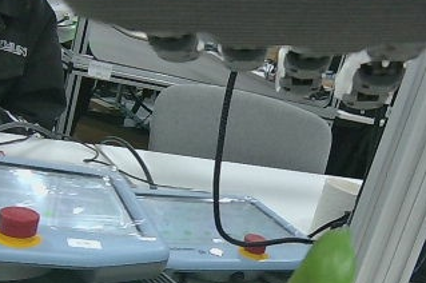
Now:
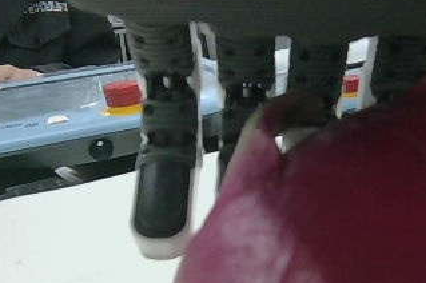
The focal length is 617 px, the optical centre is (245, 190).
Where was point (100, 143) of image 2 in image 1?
out of view
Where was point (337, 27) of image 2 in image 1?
on the gripper
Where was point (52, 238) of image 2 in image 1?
out of view
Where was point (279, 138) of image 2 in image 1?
out of view
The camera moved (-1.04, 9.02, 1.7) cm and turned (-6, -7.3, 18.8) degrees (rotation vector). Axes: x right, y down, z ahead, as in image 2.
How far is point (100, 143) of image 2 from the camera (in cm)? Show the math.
In image 1: out of view, so can't triangulate
Depth by eye ≈ 43.7 cm
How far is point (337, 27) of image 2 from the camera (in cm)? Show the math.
In image 1: it moves with the camera, so can't triangulate
Depth by eye ≈ 9.2 cm
